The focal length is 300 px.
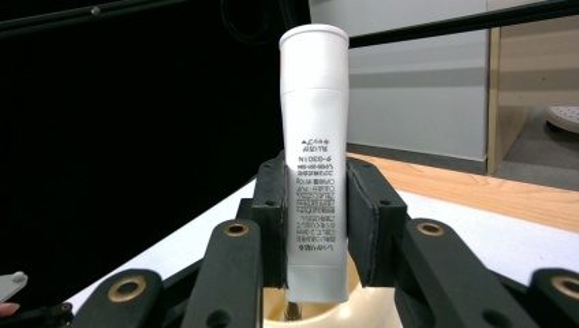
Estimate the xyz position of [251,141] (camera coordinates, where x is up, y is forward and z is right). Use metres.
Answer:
(0.109, 1.459, -0.181)

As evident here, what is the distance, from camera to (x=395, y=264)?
0.074 m

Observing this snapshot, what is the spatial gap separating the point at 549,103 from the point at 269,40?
115.4 cm

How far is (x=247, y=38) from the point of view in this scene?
1.327 metres

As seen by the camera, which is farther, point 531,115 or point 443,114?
point 531,115

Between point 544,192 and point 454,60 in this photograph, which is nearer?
point 544,192

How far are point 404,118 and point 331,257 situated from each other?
1.499 metres

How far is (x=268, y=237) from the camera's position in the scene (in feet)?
0.245

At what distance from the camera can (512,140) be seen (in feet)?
4.757

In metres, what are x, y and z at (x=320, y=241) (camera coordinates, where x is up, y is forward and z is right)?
(-0.023, 0.089, 0.009)

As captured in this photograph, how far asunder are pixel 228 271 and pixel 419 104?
4.861 ft

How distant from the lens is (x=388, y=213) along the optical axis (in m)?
0.072

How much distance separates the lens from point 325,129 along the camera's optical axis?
9.0cm

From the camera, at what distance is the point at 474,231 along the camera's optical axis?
284mm

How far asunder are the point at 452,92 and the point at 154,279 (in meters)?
1.427

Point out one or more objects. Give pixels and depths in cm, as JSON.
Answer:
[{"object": "white tube", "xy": [314, 156], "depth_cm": 9.0}]

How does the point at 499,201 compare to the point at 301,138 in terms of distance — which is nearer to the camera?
the point at 301,138

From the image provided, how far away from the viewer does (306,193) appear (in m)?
0.090
